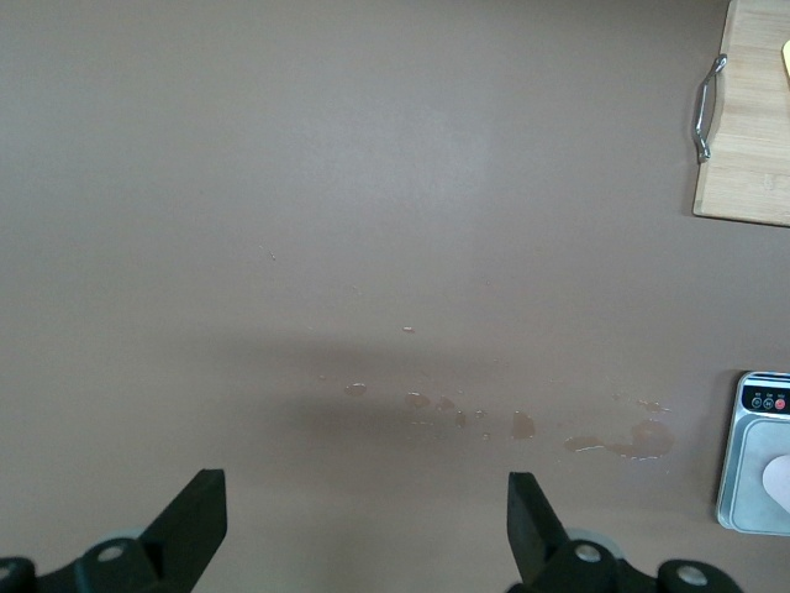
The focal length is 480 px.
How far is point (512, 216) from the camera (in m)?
0.56
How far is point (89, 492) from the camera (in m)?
0.58
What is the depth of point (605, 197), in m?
0.56
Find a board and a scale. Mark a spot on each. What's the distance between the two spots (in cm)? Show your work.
Board: at (747, 124), depth ≈ 54.1 cm
Scale: at (747, 471), depth ≈ 56.7 cm
Gap across the image ≈ 40.6 cm
Depth gap = 56.7 - 54.1 = 2.6 cm
Straight-line distance = √(gap across the image² + depth gap²) = √(40.6² + 2.6²) = 40.7 cm
